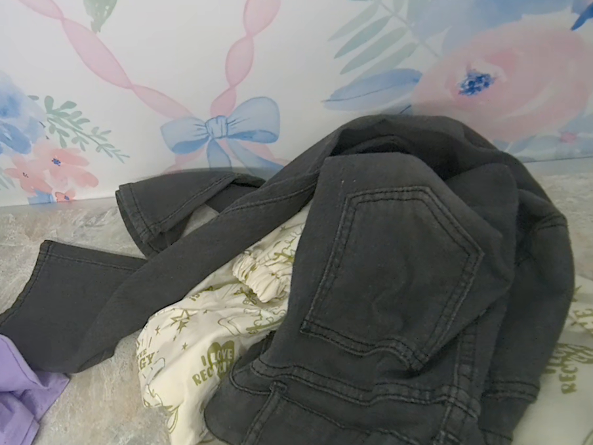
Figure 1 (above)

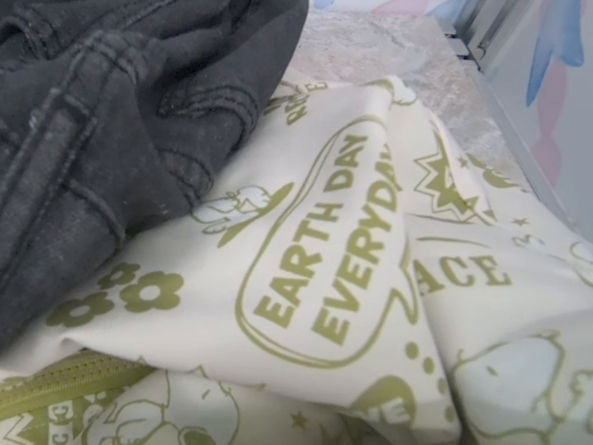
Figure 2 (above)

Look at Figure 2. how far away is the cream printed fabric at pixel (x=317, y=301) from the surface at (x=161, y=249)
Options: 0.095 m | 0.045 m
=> 0.045 m
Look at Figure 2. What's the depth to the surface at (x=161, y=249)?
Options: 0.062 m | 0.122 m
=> 0.122 m
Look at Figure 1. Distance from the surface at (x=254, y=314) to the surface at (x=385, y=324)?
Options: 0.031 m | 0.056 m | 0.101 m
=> 0.101 m
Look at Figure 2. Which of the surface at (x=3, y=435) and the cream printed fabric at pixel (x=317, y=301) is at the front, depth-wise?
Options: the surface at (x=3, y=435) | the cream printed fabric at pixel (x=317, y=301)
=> the cream printed fabric at pixel (x=317, y=301)
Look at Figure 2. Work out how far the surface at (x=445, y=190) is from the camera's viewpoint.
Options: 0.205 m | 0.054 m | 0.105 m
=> 0.205 m
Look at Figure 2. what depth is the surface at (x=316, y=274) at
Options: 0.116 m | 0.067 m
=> 0.116 m
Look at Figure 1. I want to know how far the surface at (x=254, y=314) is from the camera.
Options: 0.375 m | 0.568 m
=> 0.375 m
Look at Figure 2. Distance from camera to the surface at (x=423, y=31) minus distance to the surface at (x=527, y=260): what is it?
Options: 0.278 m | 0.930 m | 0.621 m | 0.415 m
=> 0.278 m
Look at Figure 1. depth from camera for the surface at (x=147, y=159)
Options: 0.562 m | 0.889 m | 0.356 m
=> 0.562 m
